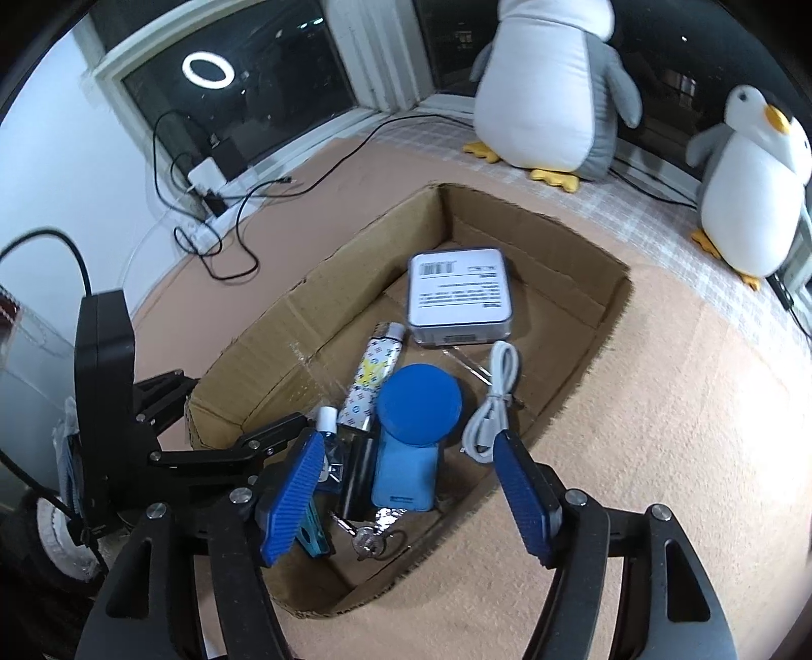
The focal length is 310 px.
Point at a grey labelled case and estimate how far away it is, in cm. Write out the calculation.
Pixel: (460, 297)
Edges: (407, 301), (510, 293)
Size in pixels = √((510 - 407)² + (301 - 293)²) = 103 px
Real size ≈ 6.9 cm
Depth = focal length × real size / size in pixels = 310 × 6.9 / 103 = 20.8 cm
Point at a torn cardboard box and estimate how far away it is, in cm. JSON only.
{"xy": [574, 244], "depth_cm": 17.1}
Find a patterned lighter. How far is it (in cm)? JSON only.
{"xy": [373, 376], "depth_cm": 20.6}
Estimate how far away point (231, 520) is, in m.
0.062
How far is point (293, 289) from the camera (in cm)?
19.9
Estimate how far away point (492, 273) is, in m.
0.205
